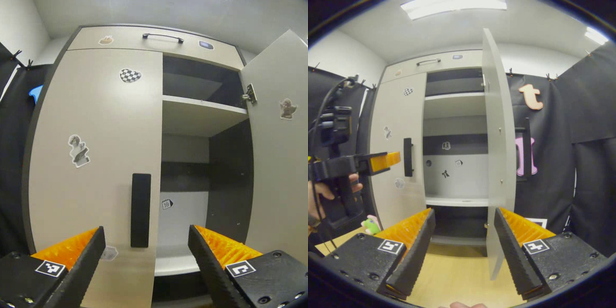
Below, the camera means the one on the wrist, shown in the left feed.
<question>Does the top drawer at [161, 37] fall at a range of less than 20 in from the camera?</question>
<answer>yes</answer>
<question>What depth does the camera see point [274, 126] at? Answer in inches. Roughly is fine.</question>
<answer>approx. 11 in</answer>
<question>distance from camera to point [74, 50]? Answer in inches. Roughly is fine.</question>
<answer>approx. 12 in</answer>
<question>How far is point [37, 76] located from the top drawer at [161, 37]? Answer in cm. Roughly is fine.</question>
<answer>approx. 81 cm</answer>
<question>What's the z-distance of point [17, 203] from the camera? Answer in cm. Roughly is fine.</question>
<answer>approx. 56 cm</answer>
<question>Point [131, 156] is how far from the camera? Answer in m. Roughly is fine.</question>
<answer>approx. 0.28 m</answer>
